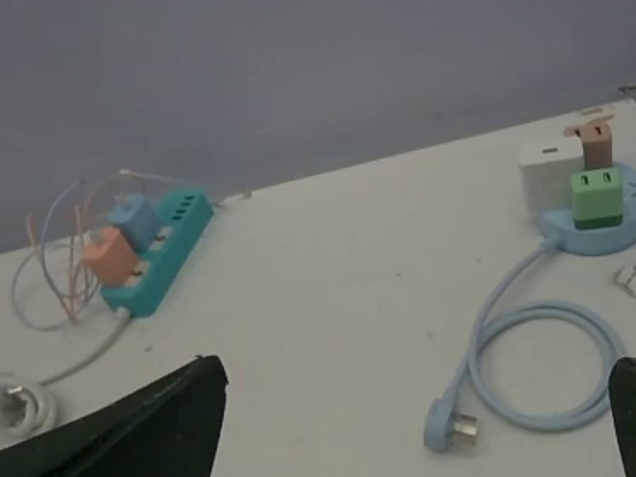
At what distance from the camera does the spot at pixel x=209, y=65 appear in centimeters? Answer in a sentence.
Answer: The range from the camera to the spot at pixel x=209, y=65 is 72.8 cm.
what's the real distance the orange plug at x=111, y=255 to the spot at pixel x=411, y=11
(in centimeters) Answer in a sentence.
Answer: Measured point to point, the orange plug at x=111, y=255 and the spot at pixel x=411, y=11 are 37.8 cm apart.
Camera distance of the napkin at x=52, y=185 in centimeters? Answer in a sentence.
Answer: This image doesn't seem to have a napkin in it.
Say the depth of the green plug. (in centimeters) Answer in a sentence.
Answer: The range from the camera to the green plug is 53.0 cm.
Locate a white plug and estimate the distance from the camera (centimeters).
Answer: x=549, y=176, 55.7 cm
